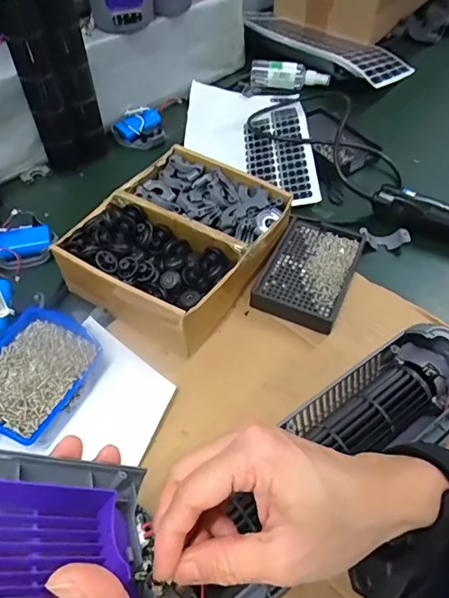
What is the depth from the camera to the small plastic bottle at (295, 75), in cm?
76.3
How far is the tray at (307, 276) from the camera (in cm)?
49.7
